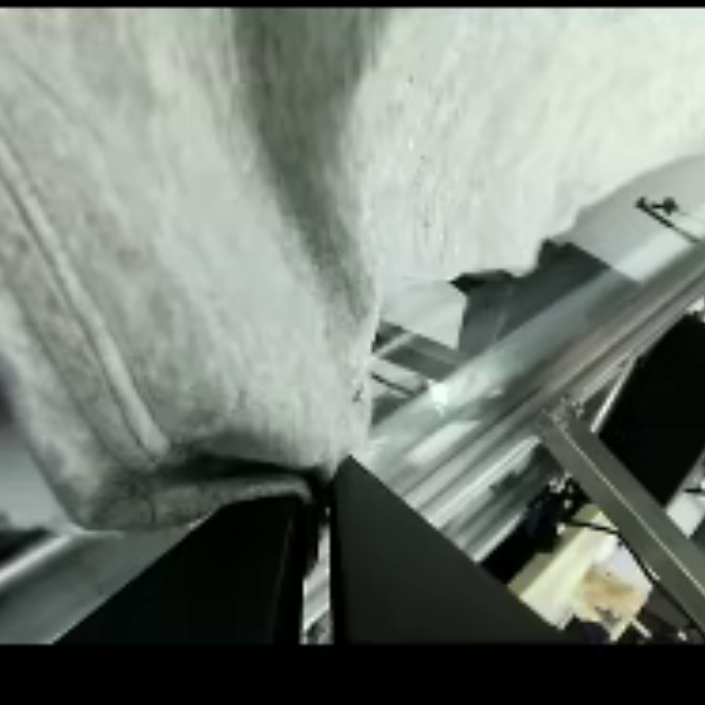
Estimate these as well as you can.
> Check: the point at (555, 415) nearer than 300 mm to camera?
no
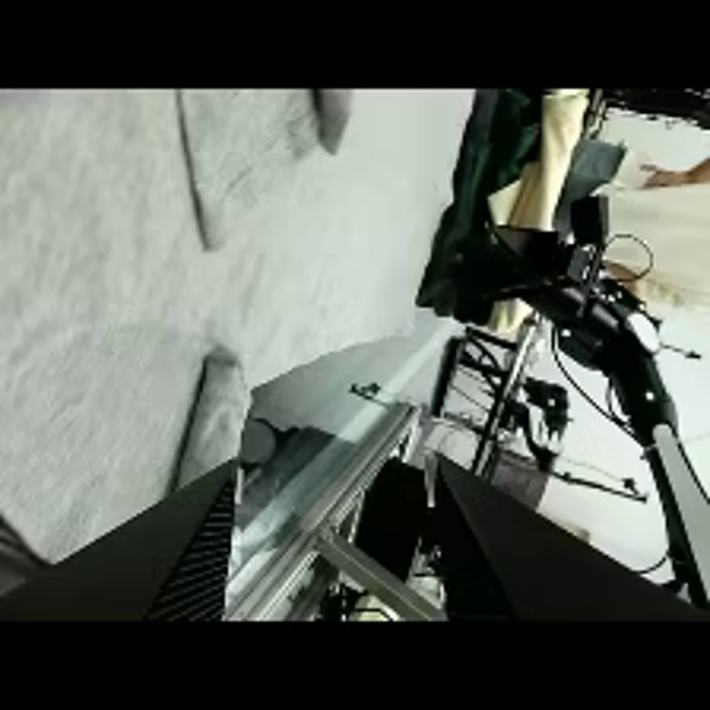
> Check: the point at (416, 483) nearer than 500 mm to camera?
no
